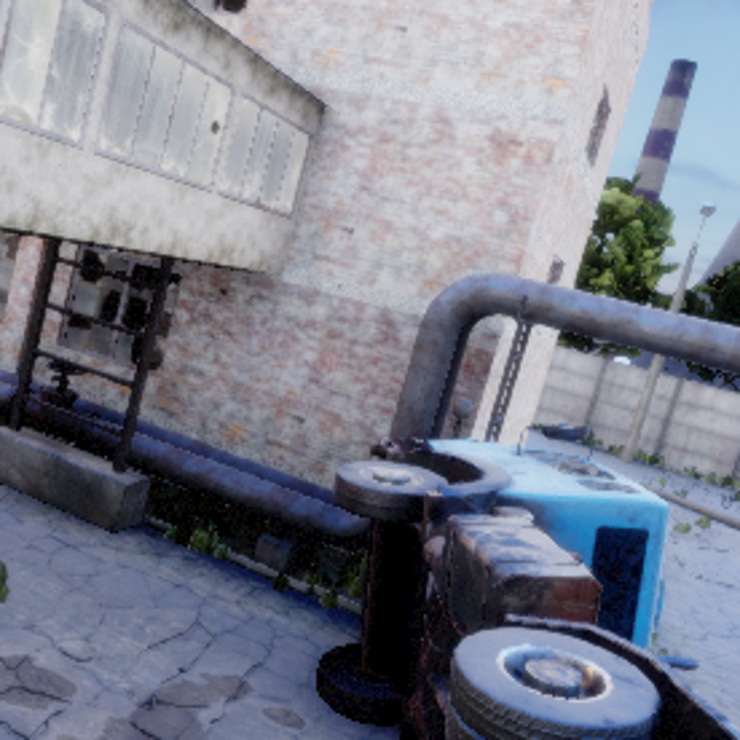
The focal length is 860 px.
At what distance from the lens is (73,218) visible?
9385mm

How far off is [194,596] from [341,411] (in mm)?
4772

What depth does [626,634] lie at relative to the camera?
11.1m

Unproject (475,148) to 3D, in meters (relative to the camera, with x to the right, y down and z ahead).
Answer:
(1.62, -3.68, 14.62)

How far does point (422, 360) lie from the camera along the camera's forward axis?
12750 millimetres

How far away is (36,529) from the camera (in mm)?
12334

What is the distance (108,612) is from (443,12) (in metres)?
10.9

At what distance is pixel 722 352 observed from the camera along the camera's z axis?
11.7 m

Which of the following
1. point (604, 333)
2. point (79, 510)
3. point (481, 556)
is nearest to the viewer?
point (481, 556)

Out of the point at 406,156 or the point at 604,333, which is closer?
the point at 604,333

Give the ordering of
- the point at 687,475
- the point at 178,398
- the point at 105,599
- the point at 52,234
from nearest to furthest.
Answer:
the point at 52,234 → the point at 105,599 → the point at 178,398 → the point at 687,475

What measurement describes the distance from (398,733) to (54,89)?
44.9 feet

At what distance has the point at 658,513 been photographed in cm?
1013

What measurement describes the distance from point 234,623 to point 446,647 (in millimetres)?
4096

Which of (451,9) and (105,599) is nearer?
(105,599)

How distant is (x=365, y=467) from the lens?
10294mm

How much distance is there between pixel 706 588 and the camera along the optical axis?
20.5 meters

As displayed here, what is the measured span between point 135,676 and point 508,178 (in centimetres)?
964

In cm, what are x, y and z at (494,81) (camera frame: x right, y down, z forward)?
(191, -473, 1450)

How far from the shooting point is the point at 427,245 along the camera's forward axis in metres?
14.9

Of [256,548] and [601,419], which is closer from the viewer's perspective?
[256,548]

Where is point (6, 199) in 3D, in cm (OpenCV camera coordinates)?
(-373, -175, 825)

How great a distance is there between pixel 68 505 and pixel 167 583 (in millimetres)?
2562
